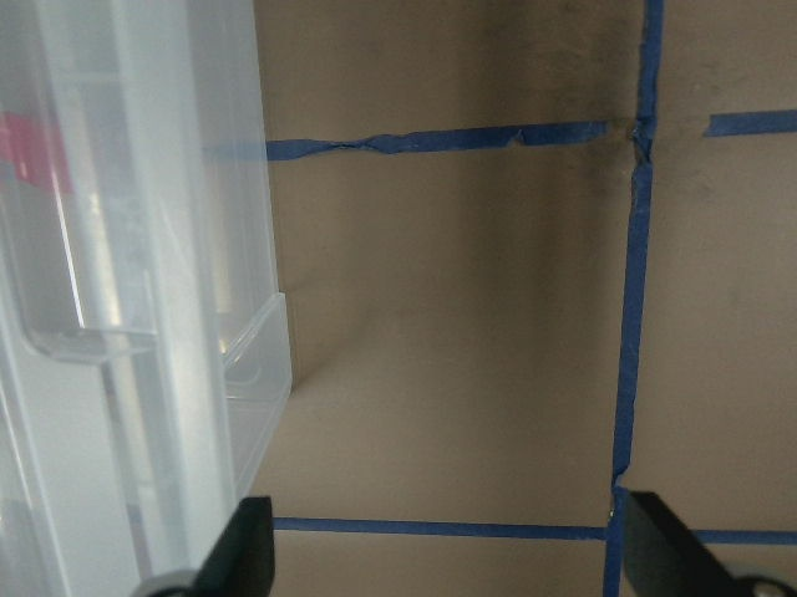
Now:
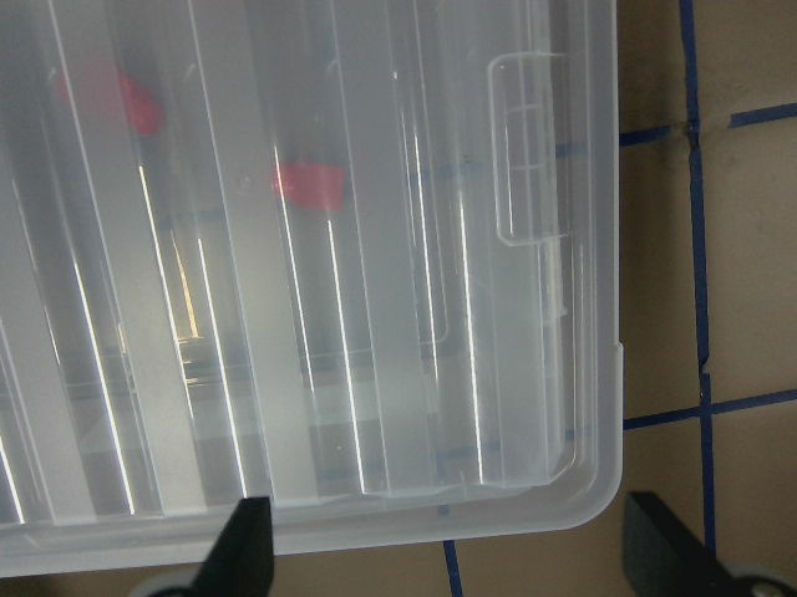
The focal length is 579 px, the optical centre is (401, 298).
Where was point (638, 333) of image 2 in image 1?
[526, 418]
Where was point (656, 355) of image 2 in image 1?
[551, 451]
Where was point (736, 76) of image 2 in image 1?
[729, 52]
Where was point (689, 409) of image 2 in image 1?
[591, 529]
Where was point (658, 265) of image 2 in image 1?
[565, 329]
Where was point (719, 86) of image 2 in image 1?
[697, 65]
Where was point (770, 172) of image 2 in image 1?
[763, 215]
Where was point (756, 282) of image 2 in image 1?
[715, 376]
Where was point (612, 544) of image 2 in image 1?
out of view
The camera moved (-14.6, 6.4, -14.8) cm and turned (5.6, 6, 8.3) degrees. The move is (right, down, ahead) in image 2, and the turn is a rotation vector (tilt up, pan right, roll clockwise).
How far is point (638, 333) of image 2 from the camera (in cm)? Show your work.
In image 1: (526, 418)
Lens distortion: small
Without the rotation = (526, 418) rotated by (-5.6, -6, -8.3) degrees = (486, 460)
Parallax in x = 486 - 638 = -152 px
Pixels from centre = 486 - 401 = 85 px
Depth = (focal length · move right - pixels from centre · move ahead) / parallax = (579 · (-14.6) - 85 · (-14.8)) / (-152) = (-8453.4 - (-1258)) / (-152) = -7195.4 / (-152) = 47.3 cm
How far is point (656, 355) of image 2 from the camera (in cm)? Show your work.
In image 1: (551, 451)
Lens distortion: small
Without the rotation = (551, 451) rotated by (-5.6, -6, -8.3) degrees = (516, 489)
Parallax in x = 516 - 656 = -140 px
Pixels from centre = 516 - 401 = 115 px
Depth = (focal length · move right - pixels from centre · move ahead) / parallax = (579 · (-14.6) - 115 · (-14.8)) / (-140) = (-8453.4 - (-1702)) / (-140) = -6751.4 / (-140) = 48.2 cm
